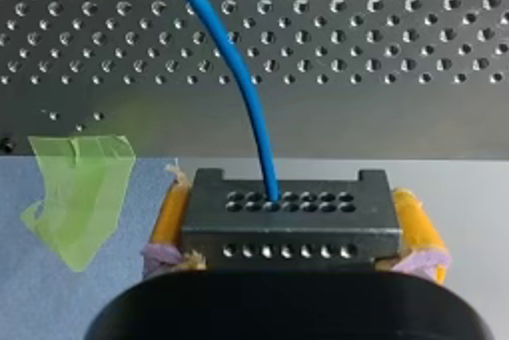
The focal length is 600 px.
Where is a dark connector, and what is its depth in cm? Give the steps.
Pixel: (290, 217)
Endpoints: (182, 218), (398, 220)
Span in the image = √((398 - 182)² + (220 - 218)²) = 216 px
Real span ≈ 4.1 cm
Distance from the camera = focal length × real span / span in the image = 600 × 4.1 / 216 = 11.4 cm
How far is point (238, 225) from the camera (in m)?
0.111
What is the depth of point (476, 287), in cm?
58.7
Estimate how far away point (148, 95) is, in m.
0.381
